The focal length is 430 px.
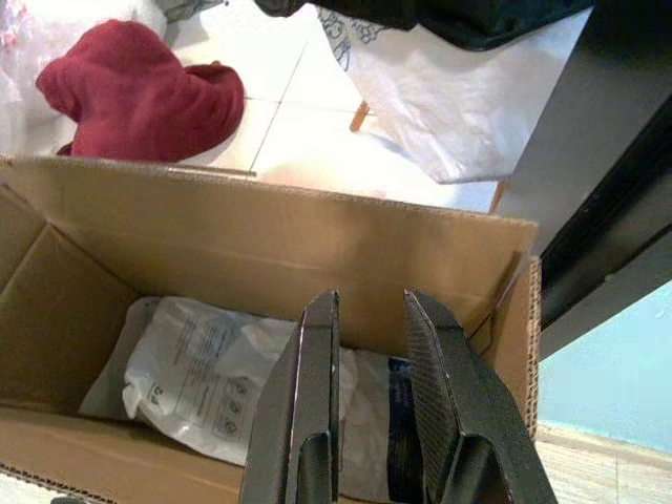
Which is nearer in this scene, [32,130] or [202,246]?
[202,246]

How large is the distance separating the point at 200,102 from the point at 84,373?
21.22 inches

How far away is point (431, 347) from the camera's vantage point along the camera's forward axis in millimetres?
83

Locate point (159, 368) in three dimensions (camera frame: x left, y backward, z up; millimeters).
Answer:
(183, -442, -126)

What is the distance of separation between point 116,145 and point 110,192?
1.773ft

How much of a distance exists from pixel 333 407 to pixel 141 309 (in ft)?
1.77

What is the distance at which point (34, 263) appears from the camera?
0.40 m

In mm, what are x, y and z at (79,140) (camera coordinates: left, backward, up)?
(490, -814, 204)

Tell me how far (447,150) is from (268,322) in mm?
319

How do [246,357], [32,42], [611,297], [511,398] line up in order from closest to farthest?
[511,398] < [611,297] < [246,357] < [32,42]

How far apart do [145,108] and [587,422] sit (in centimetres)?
84.0

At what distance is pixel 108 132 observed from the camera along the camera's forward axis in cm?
79.2

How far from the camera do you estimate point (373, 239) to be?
30.2cm

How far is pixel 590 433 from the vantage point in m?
0.52

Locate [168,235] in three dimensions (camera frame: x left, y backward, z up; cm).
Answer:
(14.7, -37.5, 1.0)

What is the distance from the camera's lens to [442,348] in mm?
81

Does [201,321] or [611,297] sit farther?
[201,321]

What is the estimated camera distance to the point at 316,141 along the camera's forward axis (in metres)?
0.88

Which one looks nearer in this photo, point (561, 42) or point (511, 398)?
point (511, 398)

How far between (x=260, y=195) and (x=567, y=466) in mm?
546

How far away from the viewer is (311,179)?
2.758 ft

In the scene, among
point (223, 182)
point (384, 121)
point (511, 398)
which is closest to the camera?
point (511, 398)

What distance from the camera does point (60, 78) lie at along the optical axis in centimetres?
78.5
